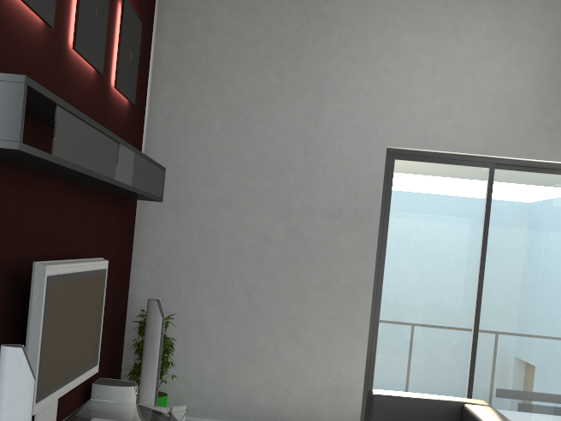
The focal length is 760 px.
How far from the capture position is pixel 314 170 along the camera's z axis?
23.1ft

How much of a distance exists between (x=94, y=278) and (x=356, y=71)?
11.1ft

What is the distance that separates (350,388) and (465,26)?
3.48m

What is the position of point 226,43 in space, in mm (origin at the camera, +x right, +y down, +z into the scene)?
(-504, -1541, 7098)

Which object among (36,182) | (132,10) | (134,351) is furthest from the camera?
(134,351)

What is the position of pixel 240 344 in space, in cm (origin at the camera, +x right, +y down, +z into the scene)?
(-37, 124, 696)

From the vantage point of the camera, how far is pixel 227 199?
7025mm

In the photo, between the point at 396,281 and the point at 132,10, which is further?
the point at 396,281

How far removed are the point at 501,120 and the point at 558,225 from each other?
1120mm

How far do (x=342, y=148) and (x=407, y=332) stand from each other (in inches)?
71.4

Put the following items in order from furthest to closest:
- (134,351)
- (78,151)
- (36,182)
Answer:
(134,351) > (36,182) > (78,151)

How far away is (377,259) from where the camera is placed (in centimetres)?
709

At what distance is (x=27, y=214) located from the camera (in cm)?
408

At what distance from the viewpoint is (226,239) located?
7008mm

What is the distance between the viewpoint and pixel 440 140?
704 cm

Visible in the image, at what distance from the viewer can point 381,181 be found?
23.1 feet

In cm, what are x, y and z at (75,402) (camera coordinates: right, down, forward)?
(-149, 139, 540)

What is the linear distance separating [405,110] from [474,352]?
2330 mm

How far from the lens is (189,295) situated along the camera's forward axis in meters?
6.99

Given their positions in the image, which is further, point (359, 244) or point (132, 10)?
point (359, 244)

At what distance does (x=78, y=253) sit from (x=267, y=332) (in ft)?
7.75

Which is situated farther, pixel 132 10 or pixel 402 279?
pixel 402 279

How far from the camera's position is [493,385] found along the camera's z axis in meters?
7.06
